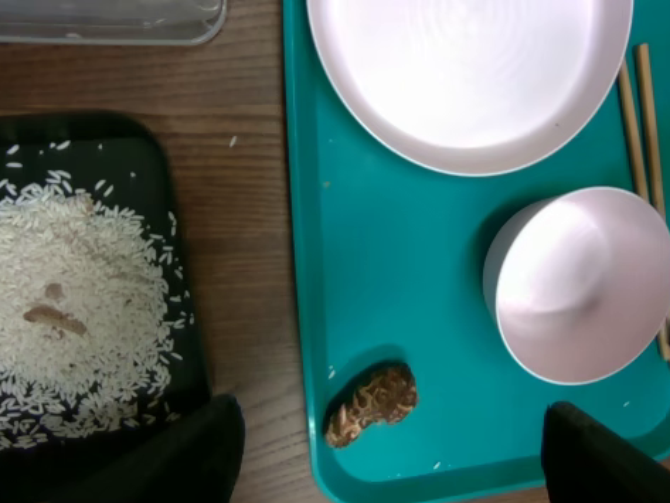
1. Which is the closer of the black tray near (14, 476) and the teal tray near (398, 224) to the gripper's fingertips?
teal tray
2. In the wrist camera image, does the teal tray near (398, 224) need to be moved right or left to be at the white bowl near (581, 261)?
right
